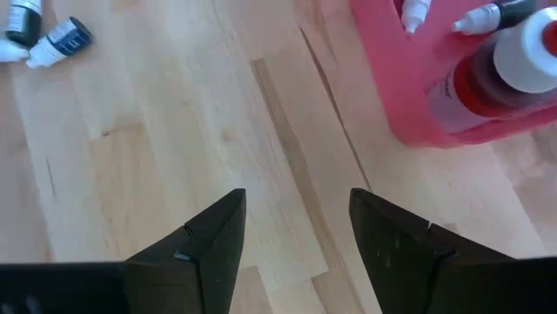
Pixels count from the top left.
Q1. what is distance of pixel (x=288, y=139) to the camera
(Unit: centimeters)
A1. Approximately 19.8cm.

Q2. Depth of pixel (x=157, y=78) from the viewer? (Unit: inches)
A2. Approximately 8.3in.

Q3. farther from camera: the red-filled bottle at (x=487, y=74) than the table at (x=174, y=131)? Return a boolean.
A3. False

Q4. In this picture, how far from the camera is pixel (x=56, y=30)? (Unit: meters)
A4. Approximately 0.205m.

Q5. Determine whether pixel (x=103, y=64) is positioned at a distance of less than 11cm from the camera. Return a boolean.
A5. False

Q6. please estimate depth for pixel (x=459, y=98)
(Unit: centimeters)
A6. Approximately 13.2cm.

